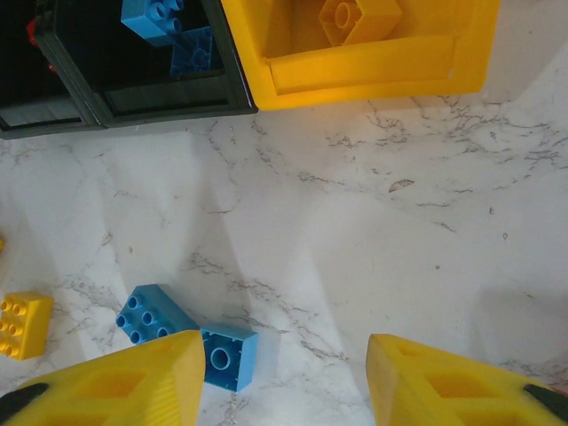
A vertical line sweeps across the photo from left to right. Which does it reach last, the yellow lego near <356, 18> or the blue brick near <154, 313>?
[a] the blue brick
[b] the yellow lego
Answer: [b]
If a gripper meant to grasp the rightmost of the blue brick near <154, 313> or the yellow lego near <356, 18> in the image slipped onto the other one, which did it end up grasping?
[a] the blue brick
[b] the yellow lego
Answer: [a]
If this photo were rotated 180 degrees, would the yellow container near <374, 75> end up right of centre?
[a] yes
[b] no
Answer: [b]
